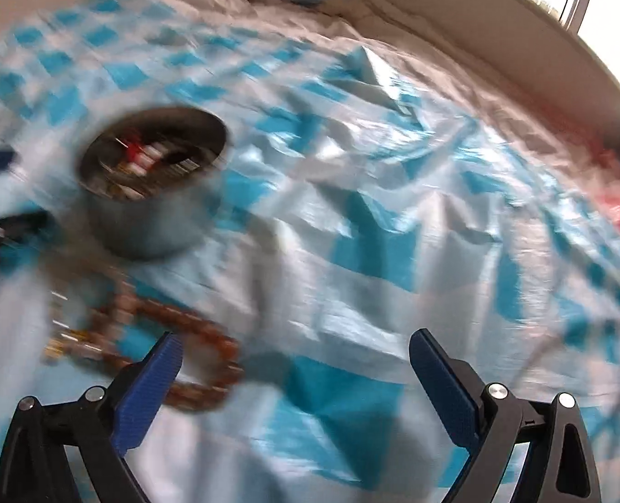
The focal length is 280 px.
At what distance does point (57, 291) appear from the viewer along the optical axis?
10.8 centimetres

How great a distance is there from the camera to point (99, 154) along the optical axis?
134 millimetres

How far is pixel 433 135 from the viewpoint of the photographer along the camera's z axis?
28.7cm

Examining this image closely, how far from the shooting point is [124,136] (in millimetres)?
150

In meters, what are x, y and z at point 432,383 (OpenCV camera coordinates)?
(0.044, 0.046, 0.085)

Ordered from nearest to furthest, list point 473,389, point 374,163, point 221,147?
point 473,389 < point 221,147 < point 374,163

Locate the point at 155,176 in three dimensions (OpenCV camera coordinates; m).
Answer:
(-0.087, -0.043, 0.139)

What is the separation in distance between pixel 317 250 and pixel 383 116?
0.23 metres

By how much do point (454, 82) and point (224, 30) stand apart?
0.49 meters

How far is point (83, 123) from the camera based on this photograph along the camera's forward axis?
0.18 meters

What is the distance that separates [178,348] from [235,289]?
48 mm

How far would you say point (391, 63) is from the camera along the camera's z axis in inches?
16.62

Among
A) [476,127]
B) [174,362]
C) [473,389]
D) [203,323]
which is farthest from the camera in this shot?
[476,127]

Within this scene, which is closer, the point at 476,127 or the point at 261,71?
the point at 261,71

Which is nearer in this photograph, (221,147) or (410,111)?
(221,147)

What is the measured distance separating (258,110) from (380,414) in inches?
10.46

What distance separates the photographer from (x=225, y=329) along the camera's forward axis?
0.417 ft

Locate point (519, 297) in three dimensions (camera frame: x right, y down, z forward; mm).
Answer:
(152, 32, 160)

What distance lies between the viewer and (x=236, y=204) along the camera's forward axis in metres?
0.18

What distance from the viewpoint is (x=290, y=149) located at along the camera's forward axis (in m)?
0.23

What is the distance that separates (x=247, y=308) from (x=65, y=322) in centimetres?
10.2

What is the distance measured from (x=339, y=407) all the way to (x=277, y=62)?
1.413 feet

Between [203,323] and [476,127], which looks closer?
[203,323]
